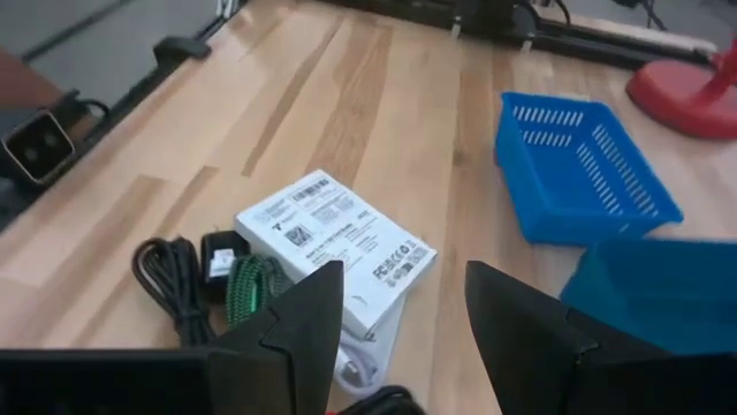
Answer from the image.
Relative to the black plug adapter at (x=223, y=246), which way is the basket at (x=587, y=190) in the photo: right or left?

right

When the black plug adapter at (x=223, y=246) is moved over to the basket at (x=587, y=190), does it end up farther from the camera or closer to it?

farther

